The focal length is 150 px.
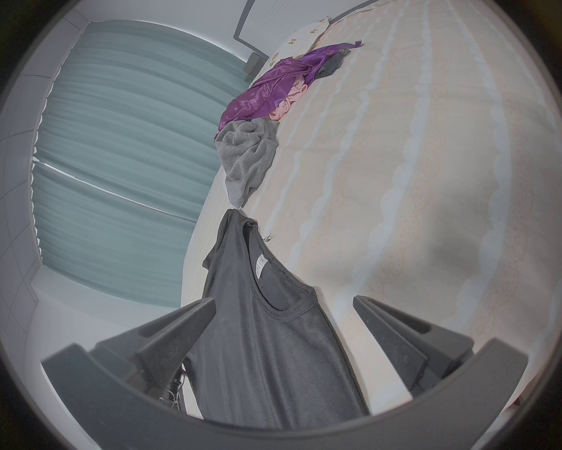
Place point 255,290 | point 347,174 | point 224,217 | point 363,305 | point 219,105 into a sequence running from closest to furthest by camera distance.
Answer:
point 363,305 < point 347,174 < point 255,290 < point 224,217 < point 219,105

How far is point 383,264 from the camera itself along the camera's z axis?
9.8 cm

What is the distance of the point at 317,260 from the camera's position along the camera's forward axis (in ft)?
0.487

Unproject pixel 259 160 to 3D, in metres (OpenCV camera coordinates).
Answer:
(-0.043, -0.130, 0.291)

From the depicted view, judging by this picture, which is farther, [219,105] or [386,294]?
[219,105]

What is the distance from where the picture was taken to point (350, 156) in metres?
0.149

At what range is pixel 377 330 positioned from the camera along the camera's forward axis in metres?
0.060

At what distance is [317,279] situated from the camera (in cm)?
14.1

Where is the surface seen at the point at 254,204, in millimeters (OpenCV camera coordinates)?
(-53, -43, 304)

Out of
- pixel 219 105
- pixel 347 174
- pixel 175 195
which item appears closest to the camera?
pixel 347 174

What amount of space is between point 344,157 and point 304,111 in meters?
0.195

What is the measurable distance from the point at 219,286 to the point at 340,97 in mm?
429

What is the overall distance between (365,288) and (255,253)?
0.163 m

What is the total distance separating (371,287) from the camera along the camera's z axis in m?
0.101

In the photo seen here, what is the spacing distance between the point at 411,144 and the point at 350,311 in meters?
0.151

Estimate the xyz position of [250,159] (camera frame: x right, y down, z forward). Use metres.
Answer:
(-0.059, -0.129, 0.284)

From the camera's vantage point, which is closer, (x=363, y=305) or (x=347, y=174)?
(x=363, y=305)

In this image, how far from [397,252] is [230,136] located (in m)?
0.364

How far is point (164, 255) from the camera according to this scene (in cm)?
152.9

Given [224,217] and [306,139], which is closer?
[306,139]

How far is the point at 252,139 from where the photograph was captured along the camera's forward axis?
285 mm

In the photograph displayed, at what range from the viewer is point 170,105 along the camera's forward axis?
2.997 feet

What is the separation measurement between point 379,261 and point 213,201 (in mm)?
811
